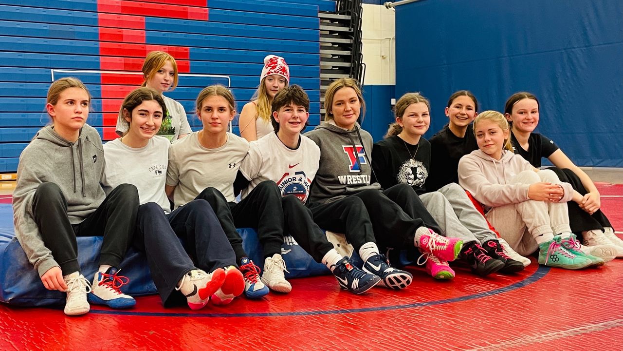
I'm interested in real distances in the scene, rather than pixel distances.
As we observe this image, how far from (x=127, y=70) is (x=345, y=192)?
550 cm

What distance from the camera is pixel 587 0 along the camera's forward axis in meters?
8.16

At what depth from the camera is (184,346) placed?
5.56 ft

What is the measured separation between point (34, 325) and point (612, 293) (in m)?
2.04

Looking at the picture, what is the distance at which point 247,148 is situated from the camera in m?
2.71

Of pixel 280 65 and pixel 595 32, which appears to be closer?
pixel 280 65

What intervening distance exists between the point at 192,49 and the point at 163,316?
6.44 metres

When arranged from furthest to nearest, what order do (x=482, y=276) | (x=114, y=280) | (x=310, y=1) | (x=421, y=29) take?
(x=421, y=29), (x=310, y=1), (x=482, y=276), (x=114, y=280)

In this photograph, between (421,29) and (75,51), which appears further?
(421,29)

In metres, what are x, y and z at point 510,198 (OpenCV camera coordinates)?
(0.92, 0.10, 2.79)

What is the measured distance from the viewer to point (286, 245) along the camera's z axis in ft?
8.50

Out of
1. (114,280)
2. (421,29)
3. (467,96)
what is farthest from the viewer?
(421,29)

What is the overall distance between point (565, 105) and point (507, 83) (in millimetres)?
1021

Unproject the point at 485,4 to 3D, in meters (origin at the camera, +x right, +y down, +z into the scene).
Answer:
(2.75, -2.70, 9.52)

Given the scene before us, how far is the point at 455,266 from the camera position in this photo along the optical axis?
2.86 m

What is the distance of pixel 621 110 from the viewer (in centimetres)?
782

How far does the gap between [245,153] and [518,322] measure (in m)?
1.36

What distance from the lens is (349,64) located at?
930cm

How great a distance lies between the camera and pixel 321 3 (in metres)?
9.22

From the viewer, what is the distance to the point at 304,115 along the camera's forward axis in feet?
8.86

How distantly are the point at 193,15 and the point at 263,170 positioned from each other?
588 cm

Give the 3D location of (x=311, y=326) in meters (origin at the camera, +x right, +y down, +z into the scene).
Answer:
(0.00, 0.47, 1.89)

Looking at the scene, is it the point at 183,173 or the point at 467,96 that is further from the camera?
the point at 467,96
